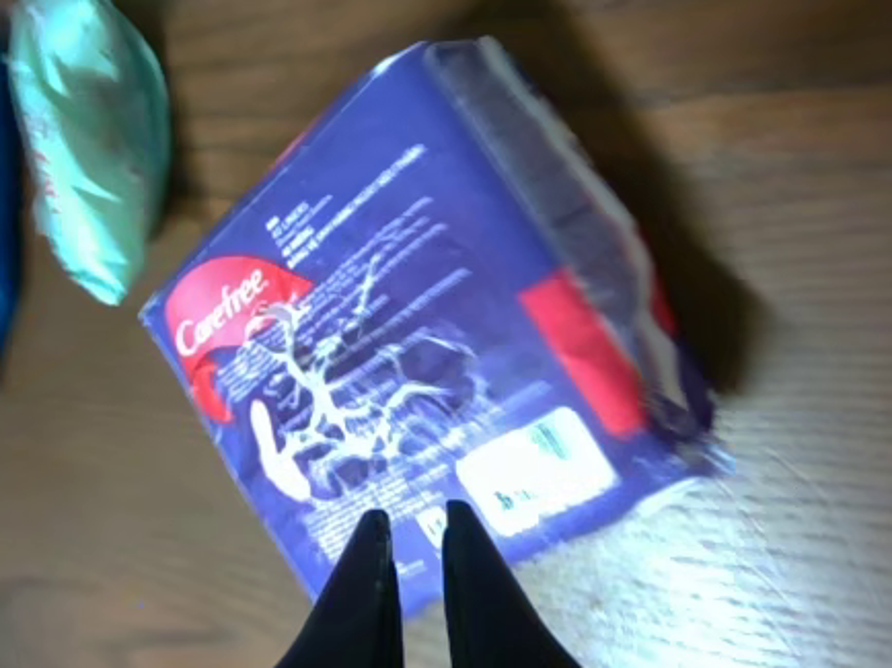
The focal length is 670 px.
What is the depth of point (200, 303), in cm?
18.5
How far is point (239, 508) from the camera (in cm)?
28.1
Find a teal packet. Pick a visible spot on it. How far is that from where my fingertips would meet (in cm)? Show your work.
Where the fingertips would meet: pixel (399, 562), depth ≈ 9.5 cm
Teal packet: pixel (85, 70), depth ≈ 22.3 cm
Forward = object depth − fingertip depth = 22.3 − 9.5 = 12.8 cm
Right of the fingertips ≈ -10.6 cm
Down from the fingertips ≈ -11.8 cm
Total distance = √(forward² + right² + down²) = √(12.8² + (-10.6)² + (-11.8)²) = 20.4 cm
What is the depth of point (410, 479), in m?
0.162
